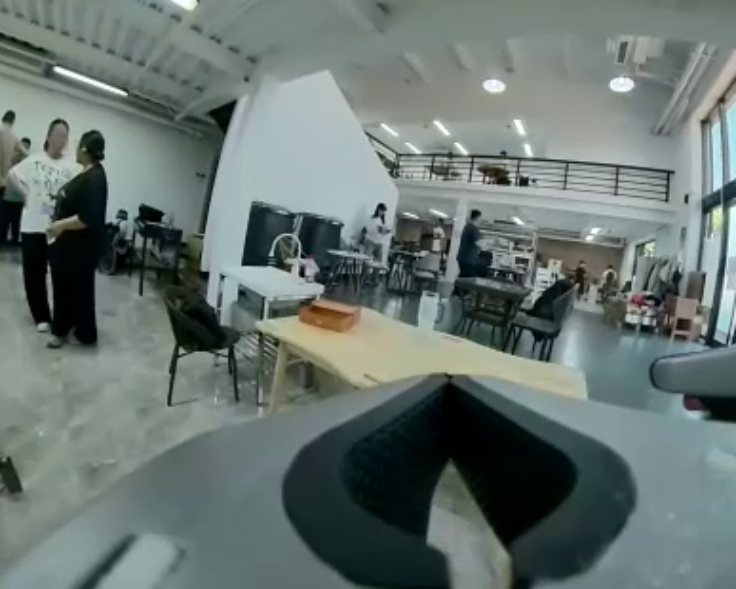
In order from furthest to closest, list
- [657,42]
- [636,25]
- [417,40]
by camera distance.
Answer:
[657,42]
[417,40]
[636,25]

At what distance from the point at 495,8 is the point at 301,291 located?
2.213 m

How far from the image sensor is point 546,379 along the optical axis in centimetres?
105.7

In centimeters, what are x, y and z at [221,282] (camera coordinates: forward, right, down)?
(221.3, -112.1, -6.6)

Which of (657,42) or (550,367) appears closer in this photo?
(550,367)

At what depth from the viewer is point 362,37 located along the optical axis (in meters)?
1.682

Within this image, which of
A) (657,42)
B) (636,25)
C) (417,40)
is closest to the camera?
(636,25)

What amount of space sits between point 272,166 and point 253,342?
6.921ft

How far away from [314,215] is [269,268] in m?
1.691

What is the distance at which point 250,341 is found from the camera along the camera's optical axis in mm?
2585

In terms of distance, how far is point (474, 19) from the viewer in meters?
1.169

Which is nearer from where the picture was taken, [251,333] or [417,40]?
[417,40]

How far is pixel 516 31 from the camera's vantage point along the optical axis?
3.566 ft

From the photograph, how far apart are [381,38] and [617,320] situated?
18.550ft

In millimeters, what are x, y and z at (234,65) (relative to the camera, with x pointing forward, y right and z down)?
(2518, -1599, -2343)

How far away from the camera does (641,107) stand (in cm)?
367.6

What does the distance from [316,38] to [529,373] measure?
9.724 feet

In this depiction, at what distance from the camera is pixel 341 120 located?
13.858 feet

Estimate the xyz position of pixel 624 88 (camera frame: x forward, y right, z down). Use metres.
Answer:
(3.161, 4.781, -3.887)

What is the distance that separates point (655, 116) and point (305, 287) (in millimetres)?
7881

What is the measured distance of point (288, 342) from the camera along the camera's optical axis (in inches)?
49.09

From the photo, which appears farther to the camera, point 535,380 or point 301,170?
point 301,170

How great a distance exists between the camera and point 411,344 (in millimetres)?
1375
